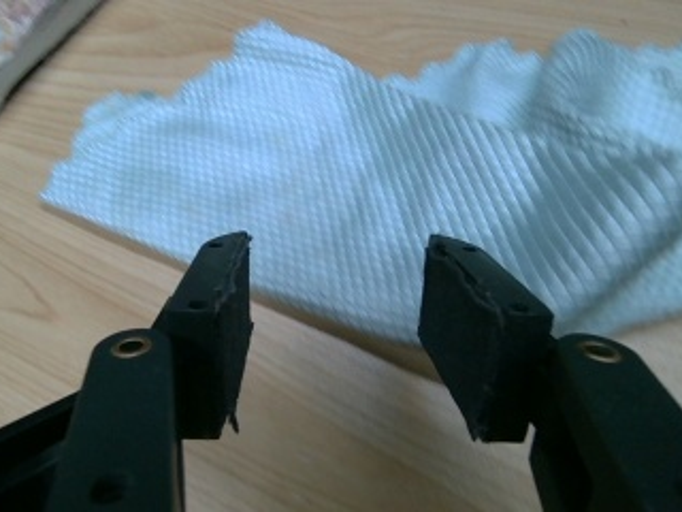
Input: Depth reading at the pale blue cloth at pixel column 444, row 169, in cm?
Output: 13.9
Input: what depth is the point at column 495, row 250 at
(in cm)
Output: 12.6
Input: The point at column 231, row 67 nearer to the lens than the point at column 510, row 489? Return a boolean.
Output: false
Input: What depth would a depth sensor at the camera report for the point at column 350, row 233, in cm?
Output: 13.9
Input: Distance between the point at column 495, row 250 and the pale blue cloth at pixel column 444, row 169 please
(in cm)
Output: 2.9
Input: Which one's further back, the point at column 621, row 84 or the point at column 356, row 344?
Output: point at column 621, row 84
